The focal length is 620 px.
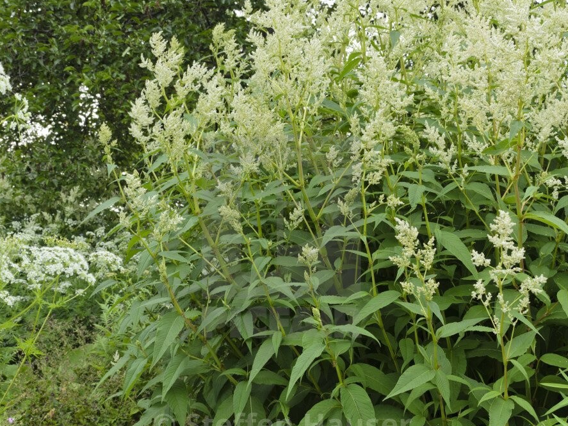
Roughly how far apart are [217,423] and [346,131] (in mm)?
1637

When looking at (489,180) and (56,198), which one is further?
(56,198)

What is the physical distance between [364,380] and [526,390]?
697 millimetres

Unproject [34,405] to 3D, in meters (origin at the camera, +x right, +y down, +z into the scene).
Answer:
(-1.76, 1.36, 4.42)

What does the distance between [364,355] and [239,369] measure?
24.1 inches

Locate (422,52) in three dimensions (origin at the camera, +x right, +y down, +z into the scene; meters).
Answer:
(0.78, -0.91, 3.52)

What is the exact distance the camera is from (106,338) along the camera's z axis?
4.87m

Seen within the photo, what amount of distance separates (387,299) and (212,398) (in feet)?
3.45

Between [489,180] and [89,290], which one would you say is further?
[89,290]

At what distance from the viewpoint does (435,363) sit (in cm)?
245

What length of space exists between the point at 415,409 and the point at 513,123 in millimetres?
1240

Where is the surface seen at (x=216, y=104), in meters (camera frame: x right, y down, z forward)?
(-0.32, -0.51, 2.94)

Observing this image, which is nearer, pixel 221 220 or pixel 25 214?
pixel 221 220

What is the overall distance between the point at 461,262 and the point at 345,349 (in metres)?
0.92

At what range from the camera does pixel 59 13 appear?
7223 millimetres

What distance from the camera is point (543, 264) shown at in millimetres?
2787

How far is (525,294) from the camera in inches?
89.0

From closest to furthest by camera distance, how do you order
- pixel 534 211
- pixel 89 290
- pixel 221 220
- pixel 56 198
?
pixel 534 211 → pixel 221 220 → pixel 89 290 → pixel 56 198

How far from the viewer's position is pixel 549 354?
260 centimetres

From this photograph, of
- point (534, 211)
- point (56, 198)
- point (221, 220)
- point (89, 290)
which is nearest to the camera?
point (534, 211)

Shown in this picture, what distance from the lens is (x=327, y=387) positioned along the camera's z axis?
2.98m

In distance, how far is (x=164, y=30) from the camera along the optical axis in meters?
6.64

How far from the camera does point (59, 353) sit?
516 centimetres
